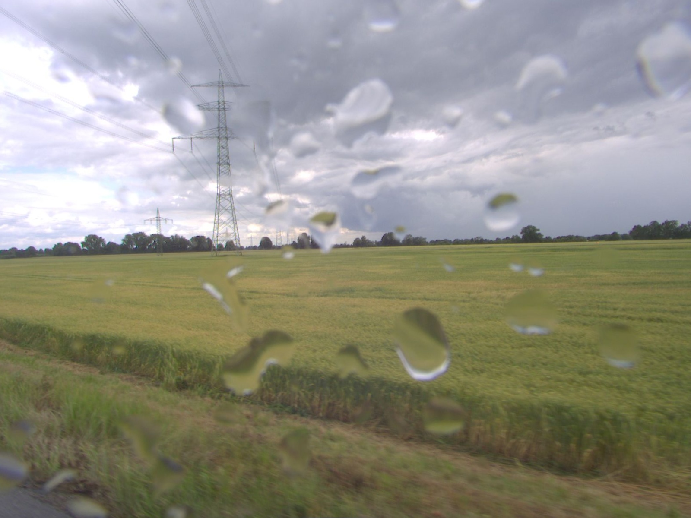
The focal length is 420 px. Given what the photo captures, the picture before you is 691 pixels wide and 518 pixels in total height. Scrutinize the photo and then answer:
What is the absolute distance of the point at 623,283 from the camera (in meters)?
24.7

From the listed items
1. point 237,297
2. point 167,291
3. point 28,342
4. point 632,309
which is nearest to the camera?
point 28,342

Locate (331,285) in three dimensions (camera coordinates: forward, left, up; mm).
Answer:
(27766, 980, -1708)

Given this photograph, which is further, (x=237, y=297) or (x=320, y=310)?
(x=237, y=297)

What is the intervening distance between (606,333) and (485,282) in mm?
16803

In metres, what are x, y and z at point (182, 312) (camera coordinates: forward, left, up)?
(15.42, 6.03, -1.91)

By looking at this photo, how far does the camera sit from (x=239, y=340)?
10.2m

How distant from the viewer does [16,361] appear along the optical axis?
7890mm

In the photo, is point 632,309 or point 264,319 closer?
point 264,319

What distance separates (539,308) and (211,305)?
12.8 meters

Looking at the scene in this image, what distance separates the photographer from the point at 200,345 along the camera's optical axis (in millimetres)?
9028

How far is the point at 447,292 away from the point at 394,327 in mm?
10958

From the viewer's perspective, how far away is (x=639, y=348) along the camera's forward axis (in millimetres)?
9244

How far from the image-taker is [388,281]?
30.7 metres

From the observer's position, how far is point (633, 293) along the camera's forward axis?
20147 millimetres

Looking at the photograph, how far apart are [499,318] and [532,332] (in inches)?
92.0

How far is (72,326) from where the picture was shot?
11706 mm

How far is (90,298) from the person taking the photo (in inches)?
819

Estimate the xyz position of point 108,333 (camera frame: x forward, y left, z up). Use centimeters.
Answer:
(1043, 597, -181)

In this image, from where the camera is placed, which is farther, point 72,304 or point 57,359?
point 72,304

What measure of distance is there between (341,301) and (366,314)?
4589 mm

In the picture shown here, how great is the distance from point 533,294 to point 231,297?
1482cm

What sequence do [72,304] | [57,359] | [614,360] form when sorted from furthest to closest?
[72,304] → [57,359] → [614,360]
